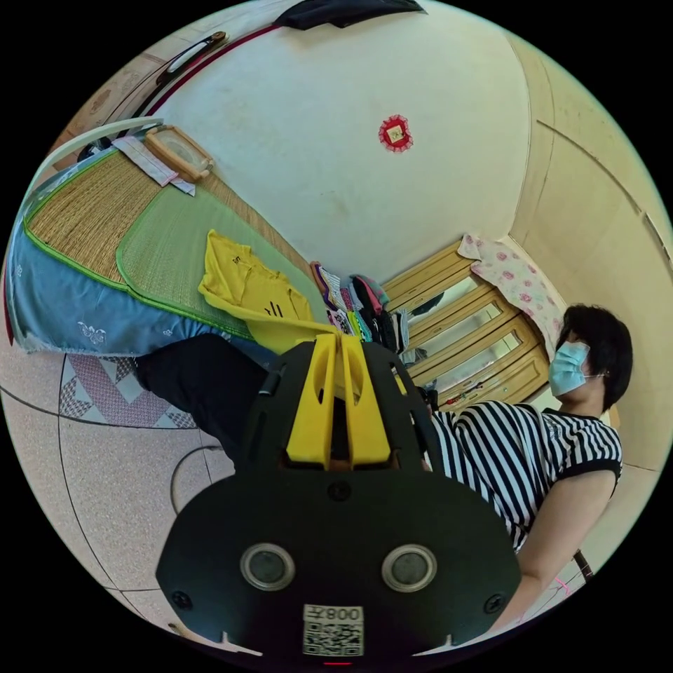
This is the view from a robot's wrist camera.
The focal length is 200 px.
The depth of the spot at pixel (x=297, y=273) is 172.1 centimeters.
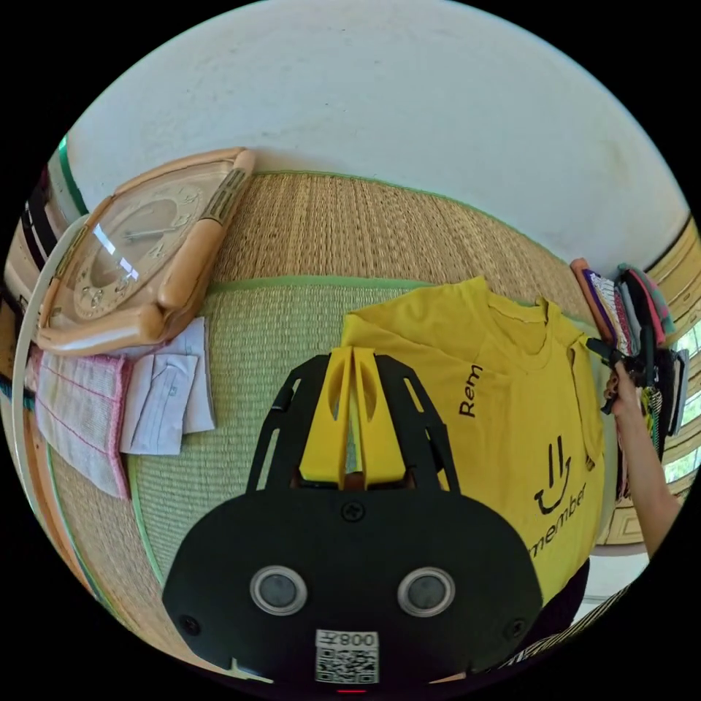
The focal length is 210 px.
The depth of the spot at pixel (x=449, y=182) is 48.4 centimeters.
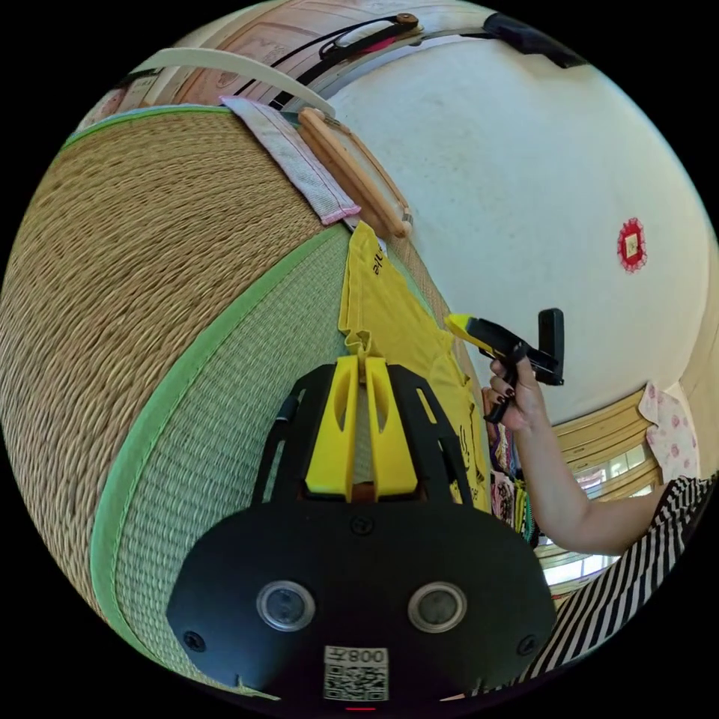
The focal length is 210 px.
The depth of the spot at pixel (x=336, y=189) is 51.5 centimeters.
